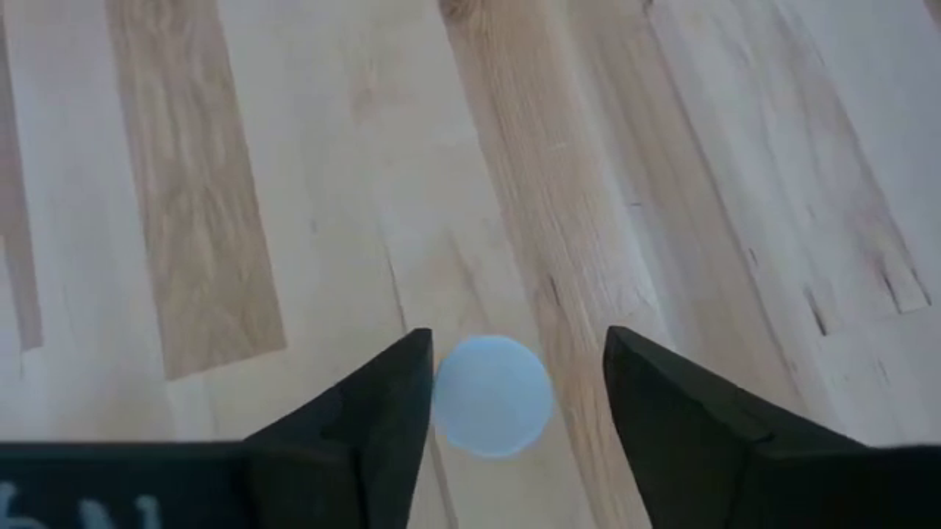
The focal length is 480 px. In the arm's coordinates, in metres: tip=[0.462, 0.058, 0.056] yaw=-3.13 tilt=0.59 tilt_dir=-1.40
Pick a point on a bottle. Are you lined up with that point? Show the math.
Bottle: pixel (493, 396)
Where the gripper would land: (523, 348)
Offset right in the image ≈ -0.007 m
Offset up in the image ≈ -0.010 m
Image right, in the arm's axes = (cos(yaw), sin(yaw)) = (cos(-3.13), sin(-3.13)) = (-1.000, -0.012)
Image up, in the arm's axes = (-sin(yaw), cos(yaw)) = (0.012, -1.000)
Move = offset right × image right + offset up × image up = -0.007 × (-1.000, -0.012) + (-0.010) × (0.012, -1.000) = (0.007, 0.010) m
Goal = tip + move = (0.462, 0.058) + (0.007, 0.010) = (0.469, 0.068) m
Distance to move = √(0.007² + 0.010²) = 0.012 m
Lined up (within 0.02 m)? 0.012 < 0.02, so yes
